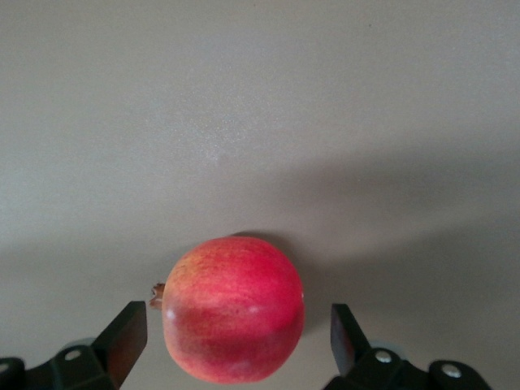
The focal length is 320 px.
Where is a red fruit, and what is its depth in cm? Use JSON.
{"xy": [233, 296], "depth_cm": 14.5}
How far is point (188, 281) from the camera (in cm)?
15.3
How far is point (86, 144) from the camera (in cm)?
21.6
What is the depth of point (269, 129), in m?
0.195
